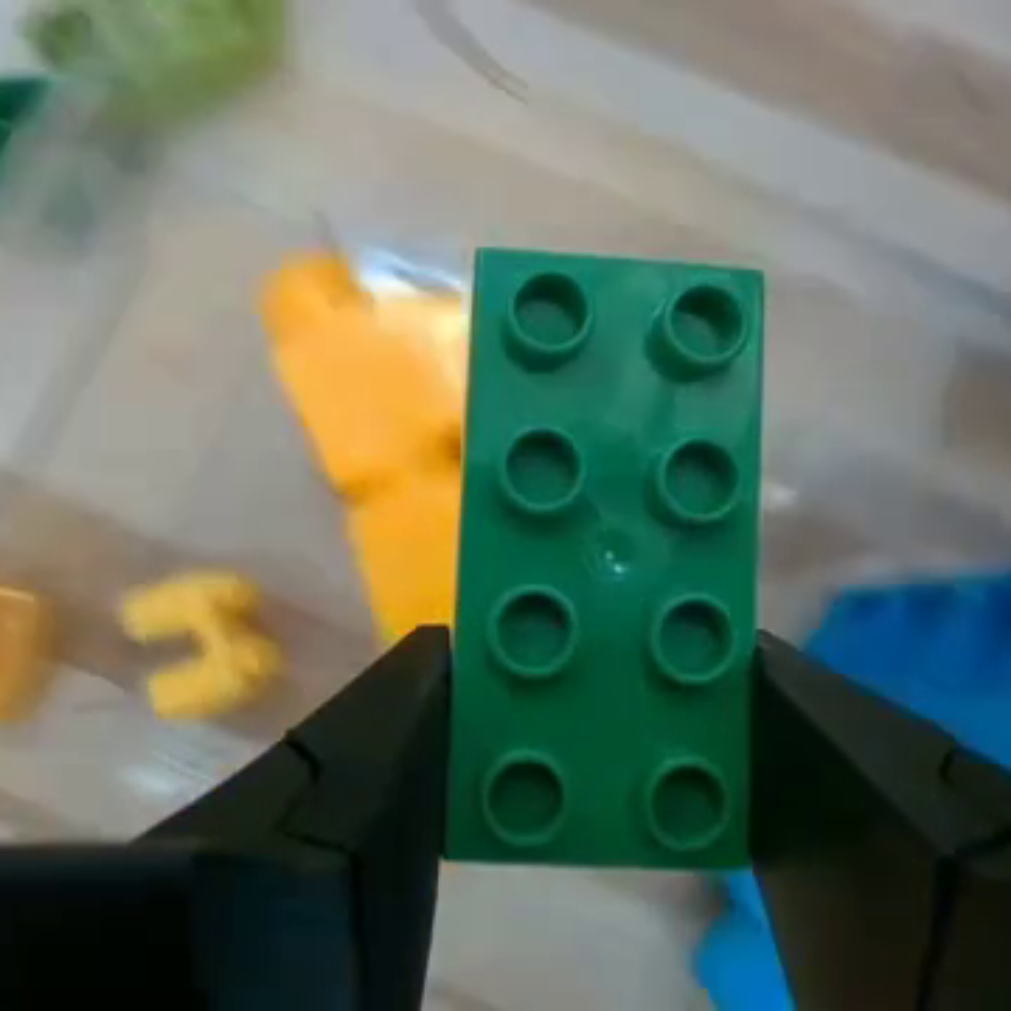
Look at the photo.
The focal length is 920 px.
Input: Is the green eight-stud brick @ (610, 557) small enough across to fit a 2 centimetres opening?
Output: no
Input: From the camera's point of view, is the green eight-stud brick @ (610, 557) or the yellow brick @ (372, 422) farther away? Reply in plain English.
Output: For the yellow brick @ (372, 422) versus the green eight-stud brick @ (610, 557), the deeper object is the yellow brick.
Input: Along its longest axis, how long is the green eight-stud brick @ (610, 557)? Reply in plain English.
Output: The overall length of the green eight-stud brick @ (610, 557) works out to 6.3 centimetres.
